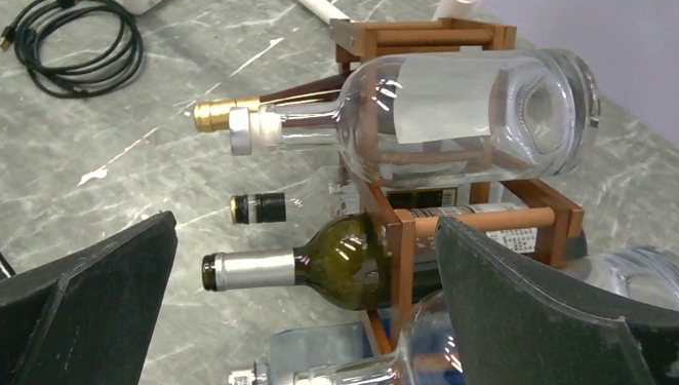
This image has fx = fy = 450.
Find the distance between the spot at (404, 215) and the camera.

28.7cm.

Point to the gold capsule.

(215, 115)

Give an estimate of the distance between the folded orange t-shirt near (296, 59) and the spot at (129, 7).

Not in view.

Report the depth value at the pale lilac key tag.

Not in view.

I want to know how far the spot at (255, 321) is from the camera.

46.9cm.

